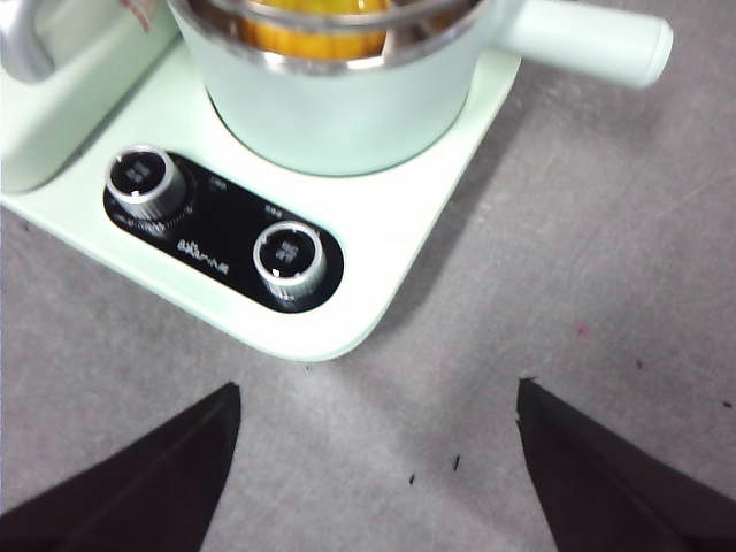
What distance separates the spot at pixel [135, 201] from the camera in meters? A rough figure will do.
0.25 meters

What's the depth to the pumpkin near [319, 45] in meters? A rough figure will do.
0.20 meters

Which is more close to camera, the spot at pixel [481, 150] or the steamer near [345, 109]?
The steamer near [345, 109]

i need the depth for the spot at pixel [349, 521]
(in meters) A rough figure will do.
0.28 meters

